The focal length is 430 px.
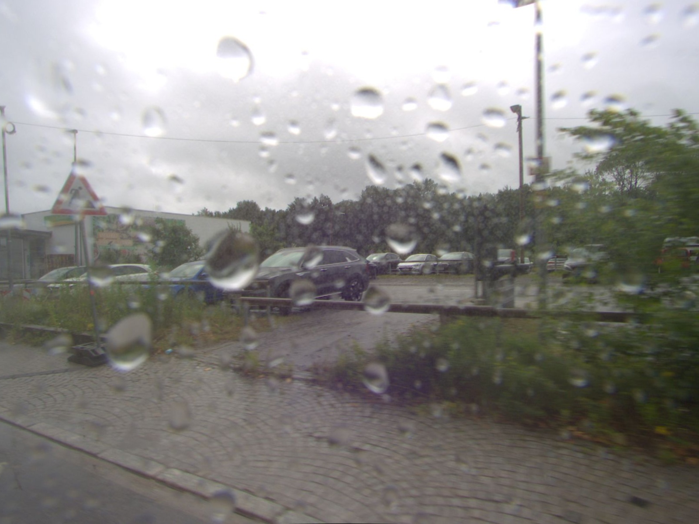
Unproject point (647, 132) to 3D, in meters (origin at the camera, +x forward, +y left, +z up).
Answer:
(3.69, -2.51, 1.04)

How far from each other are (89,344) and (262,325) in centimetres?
321

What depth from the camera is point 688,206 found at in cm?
369

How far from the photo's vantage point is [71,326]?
333 inches

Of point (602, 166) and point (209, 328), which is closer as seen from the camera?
point (602, 166)

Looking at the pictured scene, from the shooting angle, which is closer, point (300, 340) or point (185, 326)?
point (300, 340)

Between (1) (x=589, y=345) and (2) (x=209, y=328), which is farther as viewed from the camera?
(2) (x=209, y=328)

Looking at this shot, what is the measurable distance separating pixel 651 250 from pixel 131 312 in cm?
826

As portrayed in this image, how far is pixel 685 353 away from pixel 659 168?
4.91 ft

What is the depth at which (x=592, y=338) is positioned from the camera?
11.9 feet

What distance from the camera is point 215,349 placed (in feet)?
23.7

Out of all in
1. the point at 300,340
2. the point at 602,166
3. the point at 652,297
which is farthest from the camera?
the point at 300,340

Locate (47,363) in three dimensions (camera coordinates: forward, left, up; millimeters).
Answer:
(6629, 4752, -1544)

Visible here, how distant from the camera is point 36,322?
936 centimetres

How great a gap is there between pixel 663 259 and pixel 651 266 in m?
0.27

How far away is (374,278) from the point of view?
2475cm

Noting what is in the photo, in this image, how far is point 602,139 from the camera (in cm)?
371

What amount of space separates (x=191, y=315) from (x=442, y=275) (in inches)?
697

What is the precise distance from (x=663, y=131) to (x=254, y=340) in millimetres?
6580

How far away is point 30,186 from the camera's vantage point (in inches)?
241

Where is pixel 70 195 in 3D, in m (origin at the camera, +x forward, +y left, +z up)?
(6.42, 4.23, 0.96)

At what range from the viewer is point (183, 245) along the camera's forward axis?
31067 mm

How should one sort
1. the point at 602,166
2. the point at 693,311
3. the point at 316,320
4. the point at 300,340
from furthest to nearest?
the point at 316,320 → the point at 300,340 → the point at 602,166 → the point at 693,311
